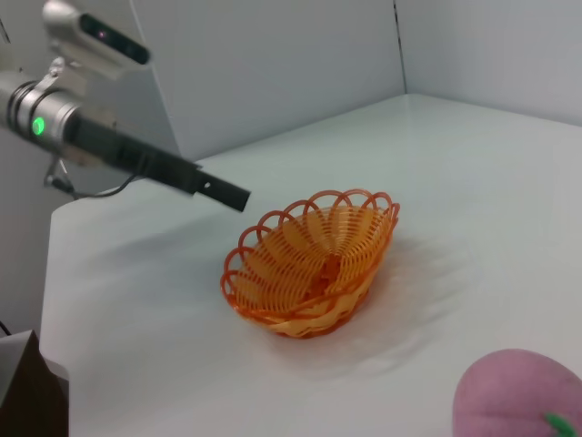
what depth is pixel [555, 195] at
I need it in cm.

48.4 centimetres

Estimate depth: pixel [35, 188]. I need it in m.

1.136 metres

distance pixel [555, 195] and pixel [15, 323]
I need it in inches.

44.7 inches

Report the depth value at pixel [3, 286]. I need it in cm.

117.6 centimetres

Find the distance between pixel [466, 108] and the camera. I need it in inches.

30.6 inches

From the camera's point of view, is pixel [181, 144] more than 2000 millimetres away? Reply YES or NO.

NO

